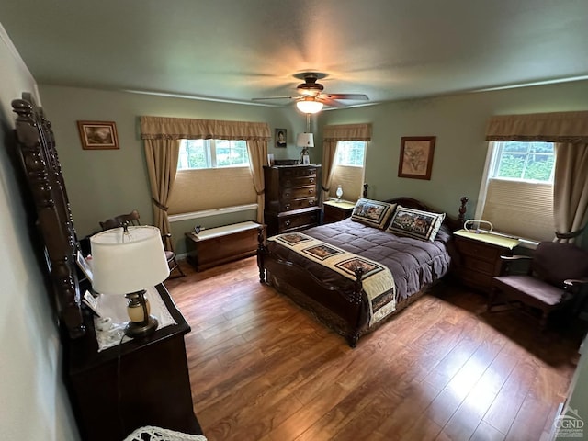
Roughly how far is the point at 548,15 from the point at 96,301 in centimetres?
275

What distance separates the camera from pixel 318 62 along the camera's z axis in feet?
6.82

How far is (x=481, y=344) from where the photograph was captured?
8.27ft

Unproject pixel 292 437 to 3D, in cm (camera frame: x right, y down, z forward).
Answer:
(-1, 142, 174)

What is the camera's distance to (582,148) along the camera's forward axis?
259 centimetres

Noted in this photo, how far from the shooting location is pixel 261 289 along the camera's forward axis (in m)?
3.43

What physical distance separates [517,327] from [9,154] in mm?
4076

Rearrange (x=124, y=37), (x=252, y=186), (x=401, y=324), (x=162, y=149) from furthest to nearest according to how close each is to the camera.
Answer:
(x=252, y=186), (x=162, y=149), (x=401, y=324), (x=124, y=37)

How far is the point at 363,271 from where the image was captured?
255 cm

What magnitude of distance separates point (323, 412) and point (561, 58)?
120 inches

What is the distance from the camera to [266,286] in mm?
3521

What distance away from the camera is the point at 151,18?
1.36m

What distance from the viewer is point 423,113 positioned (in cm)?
379

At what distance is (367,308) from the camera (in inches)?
94.3

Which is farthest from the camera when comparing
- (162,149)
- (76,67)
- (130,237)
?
(162,149)

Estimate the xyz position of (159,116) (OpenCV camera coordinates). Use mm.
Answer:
(-1829, -1417, 3627)

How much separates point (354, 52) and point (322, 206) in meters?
3.78

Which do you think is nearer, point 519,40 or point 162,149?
point 519,40

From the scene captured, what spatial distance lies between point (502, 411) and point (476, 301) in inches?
60.1

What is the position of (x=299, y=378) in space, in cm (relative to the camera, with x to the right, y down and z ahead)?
(5, 128, 216)

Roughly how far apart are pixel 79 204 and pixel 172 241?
123 cm

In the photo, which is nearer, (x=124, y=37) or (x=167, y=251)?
(x=124, y=37)

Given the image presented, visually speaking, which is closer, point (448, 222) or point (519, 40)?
point (519, 40)
